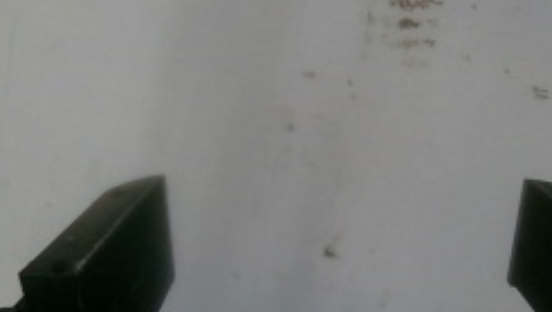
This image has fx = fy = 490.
How far does the spot at pixel (485, 1) lie from the point of view of this shot (cm)?
=> 26.2
Where along the depth axis is the spot at pixel (488, 72), counting from the camera (cm)?
=> 26.2
How far is the spot at pixel (541, 144) from where the picture was taken (cm)?
=> 25.6
At what distance from the camera does the spot at pixel (268, 248) appear (cm)?
=> 28.3
I want to know how far the spot at pixel (252, 111) is from the camera. (in cm)
=> 28.5
Tell me the distance from the camera to the spot at pixel (203, 5). (in cm)
=> 29.1
What's the distance from my viewpoint to the spot at pixel (43, 30) (cm)?
=> 31.1
